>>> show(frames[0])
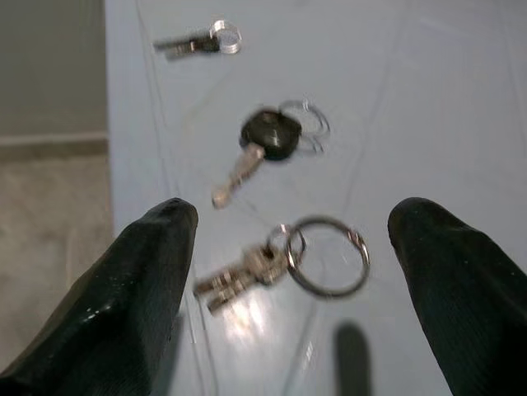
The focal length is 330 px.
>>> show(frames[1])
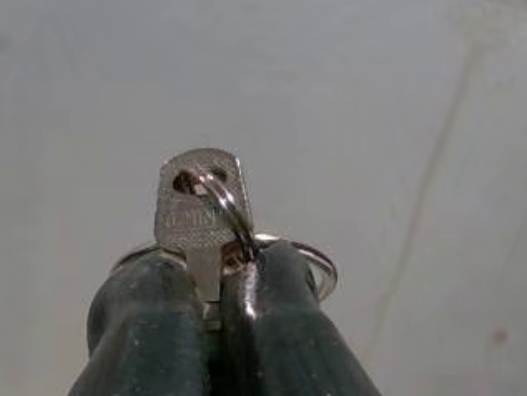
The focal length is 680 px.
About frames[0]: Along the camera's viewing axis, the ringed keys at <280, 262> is 16 centimeters out.
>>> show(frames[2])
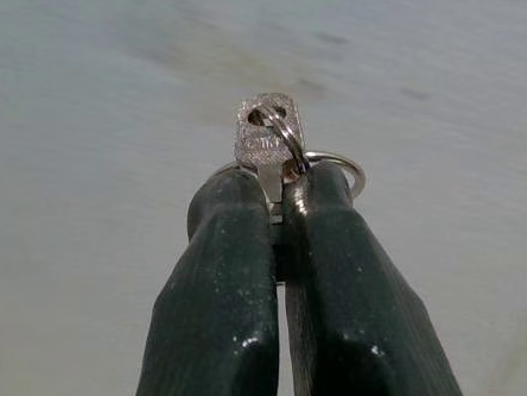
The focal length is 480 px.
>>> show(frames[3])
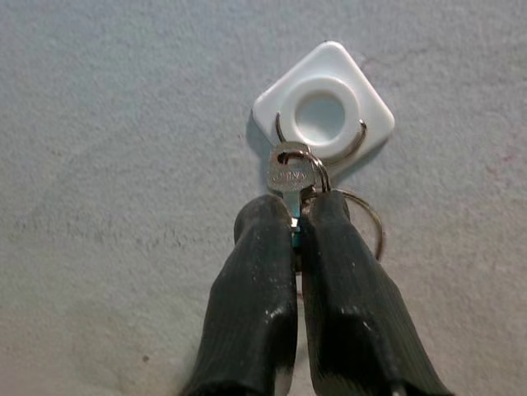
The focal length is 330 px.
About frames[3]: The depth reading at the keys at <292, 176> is 12 centimeters.
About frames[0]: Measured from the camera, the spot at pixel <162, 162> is 19 centimeters away.
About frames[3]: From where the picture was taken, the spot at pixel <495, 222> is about 12 centimeters away.
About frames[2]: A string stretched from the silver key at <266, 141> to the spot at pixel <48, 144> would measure 22 centimeters.
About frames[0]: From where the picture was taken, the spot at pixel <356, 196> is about 19 centimeters away.
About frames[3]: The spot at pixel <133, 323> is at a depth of 17 centimeters.
